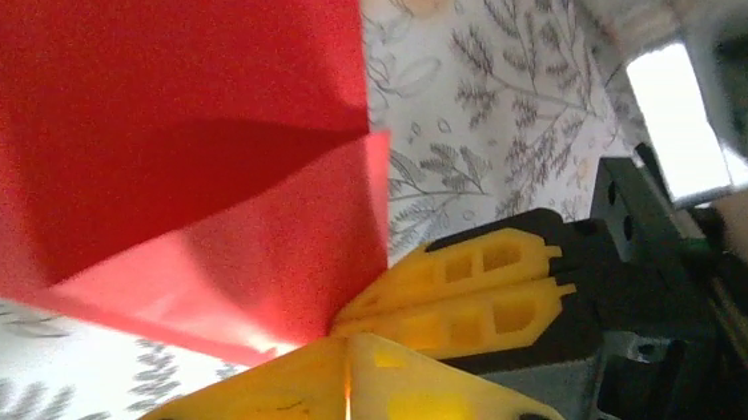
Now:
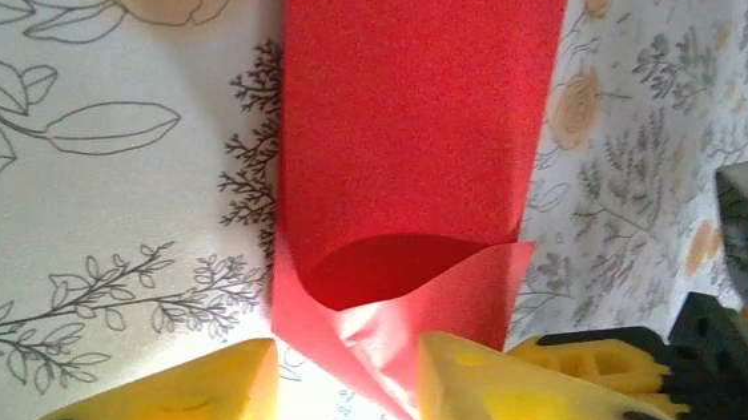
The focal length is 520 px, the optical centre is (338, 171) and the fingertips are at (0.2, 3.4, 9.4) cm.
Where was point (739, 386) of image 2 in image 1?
[643, 249]
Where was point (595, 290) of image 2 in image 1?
[521, 183]
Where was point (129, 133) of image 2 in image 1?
out of view
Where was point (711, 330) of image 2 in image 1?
[618, 195]
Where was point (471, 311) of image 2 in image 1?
[335, 226]
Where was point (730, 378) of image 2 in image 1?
[634, 243]
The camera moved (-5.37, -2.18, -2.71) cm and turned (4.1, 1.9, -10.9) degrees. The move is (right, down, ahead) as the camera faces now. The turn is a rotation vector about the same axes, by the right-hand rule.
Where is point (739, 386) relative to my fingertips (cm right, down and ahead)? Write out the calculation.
Same point in image 1: (643, 249)
Lens distortion: small
Corrected for the turn = (643, 249) rotated by (-4.1, -1.9, 10.9) degrees = (602, 340)
Parallax in x = 602 - 739 = -137 px
Pixels from centre = 602 - 338 = 264 px
Depth = (focal length × move right - pixels from centre × move ahead) / parallax = (520 × (-5.37) - 264 × (-2.71)) / (-137) = (-2792.4 - (-715.44)) / (-137) = -2076.96 / (-137) = 15.2 cm
Right of the camera ≈ 11.9 cm
Down from the camera ≈ 6.4 cm
From the fingertips = (right, down, depth) - fingertips = (11.9, 6.4, 15.2) - (0.2, 3.4, 9.4) = (11.7, 3.0, 5.8) cm
Would the fingertips close on that exact spot? no
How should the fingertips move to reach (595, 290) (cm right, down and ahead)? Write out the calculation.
Same point in image 1: (521, 183)
Lens distortion: small
Corrected for the turn = (521, 183) rotated by (-4.1, -1.9, 10.9) degrees = (494, 252)
Parallax in x = 494 - 595 = -101 px
Pixels from centre = 494 - 338 = 156 px
Depth = (focal length × move right - pixels from centre × move ahead) / parallax = (520 × (-5.37) - 156 × (-2.71)) / (-101) = (-2792.4 - (-422.76)) / (-101) = -2369.64 / (-101) = 23.5 cm
Right of the camera = (x - centre x) × depth / focal length = (595 - 338) × 23.5 / 520 = 11.6 cm
Down from the camera = (y - centre y) × depth / focal length = (290 - 171) × 23.5 / 520 = 5.4 cm
From the fingertips = (right, down, depth) - fingertips = (11.6, 5.4, 23.5) - (0.2, 3.4, 9.4) = (11.4, 2.0, 14.1) cm
Would the fingertips close on that exact spot? no
